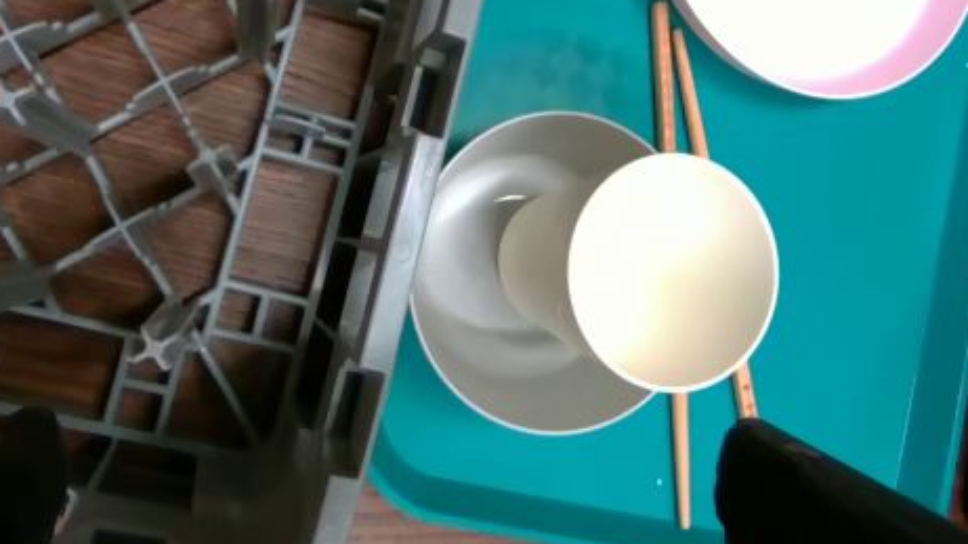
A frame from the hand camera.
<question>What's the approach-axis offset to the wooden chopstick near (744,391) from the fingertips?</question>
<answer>17.6 centimeters.</answer>
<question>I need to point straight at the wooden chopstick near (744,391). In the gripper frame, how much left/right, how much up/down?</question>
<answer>It's 16.4 centimeters to the right and 14.6 centimeters down.</answer>
